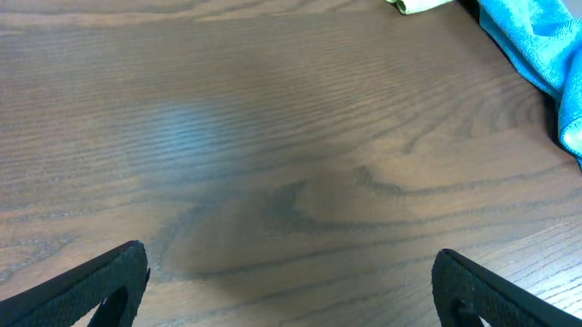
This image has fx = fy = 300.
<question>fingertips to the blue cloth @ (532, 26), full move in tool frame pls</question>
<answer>Right: 27.2 cm / up: 7.4 cm / forward: 29.3 cm.</answer>
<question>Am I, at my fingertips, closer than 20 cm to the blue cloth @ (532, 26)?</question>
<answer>No.</answer>
